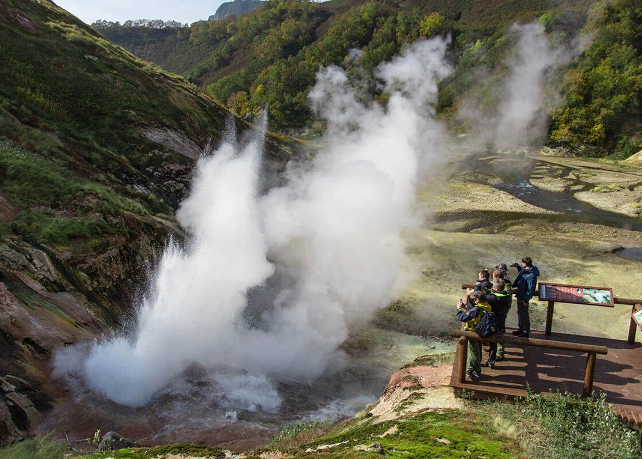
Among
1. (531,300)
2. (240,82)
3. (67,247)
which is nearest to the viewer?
(67,247)

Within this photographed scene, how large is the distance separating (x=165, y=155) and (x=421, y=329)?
11867 millimetres

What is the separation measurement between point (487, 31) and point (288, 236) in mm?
68204

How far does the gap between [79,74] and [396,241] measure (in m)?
14.6

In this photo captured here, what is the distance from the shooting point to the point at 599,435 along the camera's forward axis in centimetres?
471

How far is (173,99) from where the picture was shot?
71.2ft

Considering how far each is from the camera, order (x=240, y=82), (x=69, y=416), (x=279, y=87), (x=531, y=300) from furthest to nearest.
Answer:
1. (x=240, y=82)
2. (x=279, y=87)
3. (x=531, y=300)
4. (x=69, y=416)

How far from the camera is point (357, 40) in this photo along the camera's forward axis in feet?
237

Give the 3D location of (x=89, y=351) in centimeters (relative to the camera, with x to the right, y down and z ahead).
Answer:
(-393, 207, 775)

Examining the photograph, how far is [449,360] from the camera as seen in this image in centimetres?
834

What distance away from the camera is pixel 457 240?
59.8ft

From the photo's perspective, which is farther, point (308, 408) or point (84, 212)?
point (84, 212)

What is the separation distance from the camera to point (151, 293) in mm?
10641

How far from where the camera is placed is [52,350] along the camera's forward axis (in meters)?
7.39

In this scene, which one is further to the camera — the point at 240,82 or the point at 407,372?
the point at 240,82

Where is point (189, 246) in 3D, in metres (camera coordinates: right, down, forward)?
(-3.75, 0.48, 13.00)

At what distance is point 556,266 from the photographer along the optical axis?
16000 millimetres

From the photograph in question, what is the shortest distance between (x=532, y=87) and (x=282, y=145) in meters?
35.1

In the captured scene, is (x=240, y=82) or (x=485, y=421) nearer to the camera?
(x=485, y=421)

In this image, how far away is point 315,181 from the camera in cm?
1875

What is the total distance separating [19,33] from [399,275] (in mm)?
17877

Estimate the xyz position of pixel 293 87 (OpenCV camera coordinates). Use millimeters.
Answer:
(-3659, -18754, 60188)

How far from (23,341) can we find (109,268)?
10.6ft
